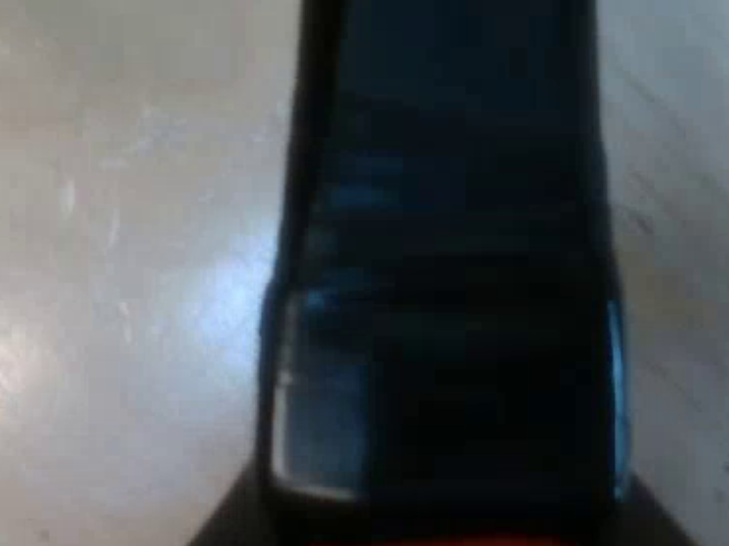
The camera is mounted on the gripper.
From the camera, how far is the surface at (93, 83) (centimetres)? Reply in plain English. Somewhere near 17.4cm.
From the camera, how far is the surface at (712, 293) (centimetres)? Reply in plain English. Somewhere near 17.0cm.
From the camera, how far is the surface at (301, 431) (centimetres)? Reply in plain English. Somewhere near 8.5cm.
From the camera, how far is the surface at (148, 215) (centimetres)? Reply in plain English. Somewhere near 17.3cm.
